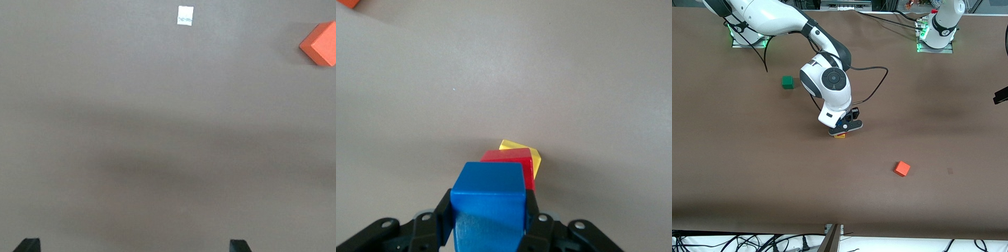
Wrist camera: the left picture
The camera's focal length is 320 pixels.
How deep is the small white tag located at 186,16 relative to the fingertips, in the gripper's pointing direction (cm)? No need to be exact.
38 centimeters
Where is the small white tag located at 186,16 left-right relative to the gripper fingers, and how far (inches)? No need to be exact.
right 2 inches
